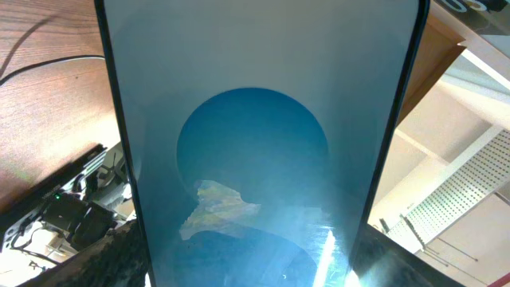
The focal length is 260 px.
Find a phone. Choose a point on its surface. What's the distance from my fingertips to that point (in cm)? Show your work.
Where the fingertips would meet: at (252, 235), depth: about 9.5 cm
Phone: at (257, 84), depth: about 6.9 cm
Ahead = object depth - fingertip depth = 6.9 - 9.5 = -2.6 cm
Right of the fingertips: about 0.2 cm
Down from the fingertips: about -5.0 cm
Straight-line distance = sqrt(ahead^2 + right^2 + down^2) = sqrt((-2.6)^2 + 0.2^2 + (-5.0)^2) = 5.6 cm
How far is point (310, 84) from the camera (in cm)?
6.9
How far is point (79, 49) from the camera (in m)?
0.388
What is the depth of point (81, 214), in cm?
51.5
